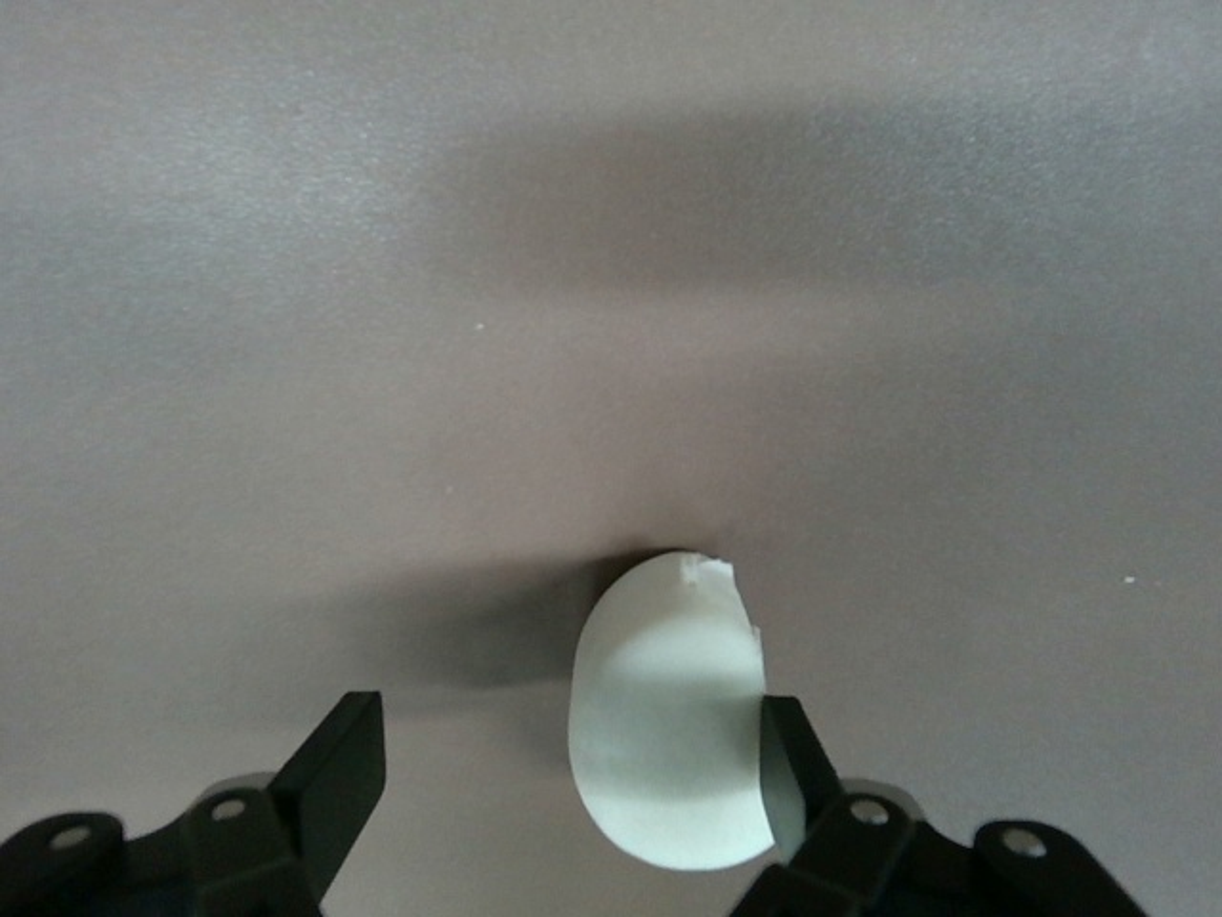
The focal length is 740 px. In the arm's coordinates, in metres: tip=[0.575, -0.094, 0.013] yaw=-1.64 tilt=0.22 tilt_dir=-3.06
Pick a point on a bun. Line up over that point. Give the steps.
Bun: pixel (669, 711)
Spot straight below the gripper: (570, 746)
Gap right in the picture ~ 0.020 m
Gap up in the picture ~ 0.021 m
Picture right, in the arm's axes = (cos(yaw), sin(yaw)) = (cos(-1.64), sin(-1.64)) = (-0.069, -0.998)
Picture up, in the arm's axes = (-sin(yaw), cos(yaw)) = (0.998, -0.069)
Move = gap right * picture right + gap up * picture up = 0.020 * (-0.069, -0.998) + 0.021 * (0.998, -0.069) = (0.020, -0.021) m
Goal = tip + move = (0.575, -0.094) + (0.020, -0.021) = (0.595, -0.115) m
Length of the move = sqrt(0.020**2 + (-0.021)**2) = 0.029 m
Lined up already (within 0.02 m)? 0.029 >= 0.02, so no
